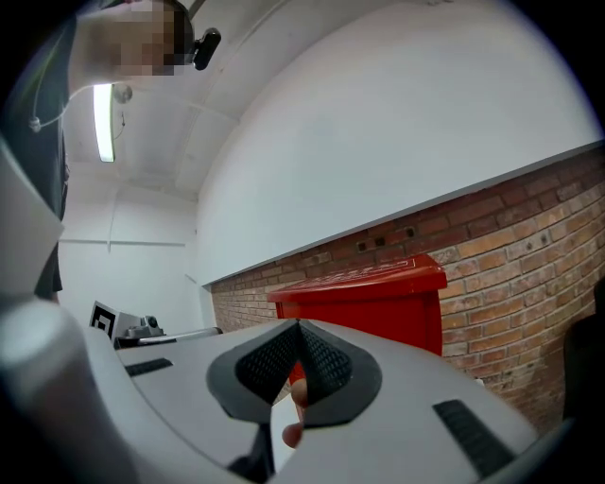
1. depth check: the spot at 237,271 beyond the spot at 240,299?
no
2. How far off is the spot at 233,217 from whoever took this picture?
about 110.7 cm
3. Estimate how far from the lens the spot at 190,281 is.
about 187.0 cm
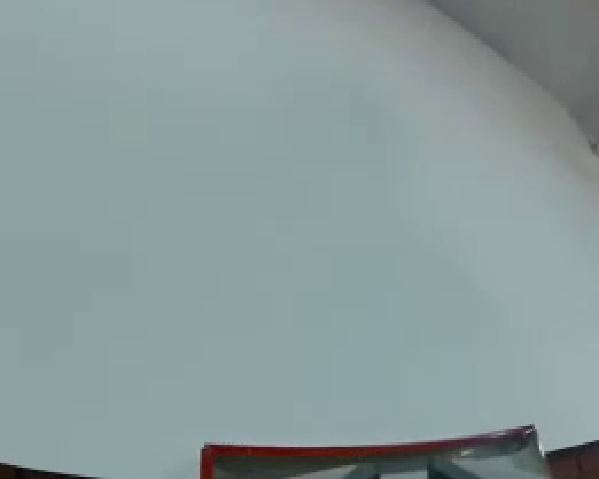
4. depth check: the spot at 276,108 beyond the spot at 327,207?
yes
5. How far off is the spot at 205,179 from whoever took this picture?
about 38.0 cm
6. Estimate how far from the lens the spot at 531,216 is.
about 63.5 cm
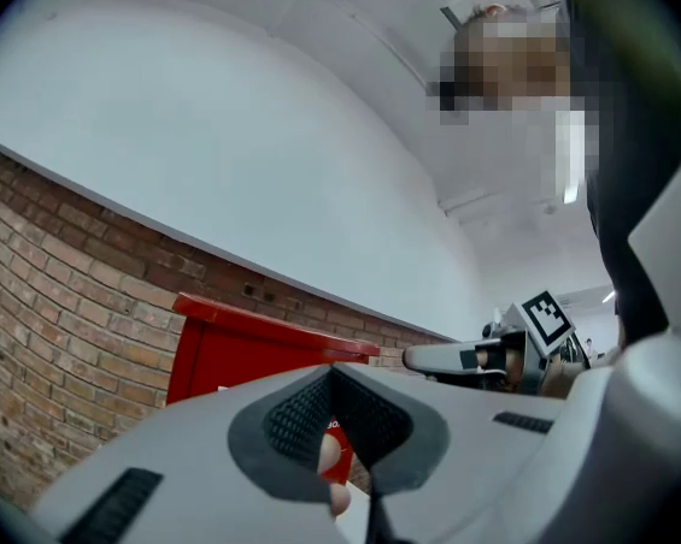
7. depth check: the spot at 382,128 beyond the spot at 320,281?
yes
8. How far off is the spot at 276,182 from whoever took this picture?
about 57.0 cm
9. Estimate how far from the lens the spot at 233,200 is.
about 46.3 cm
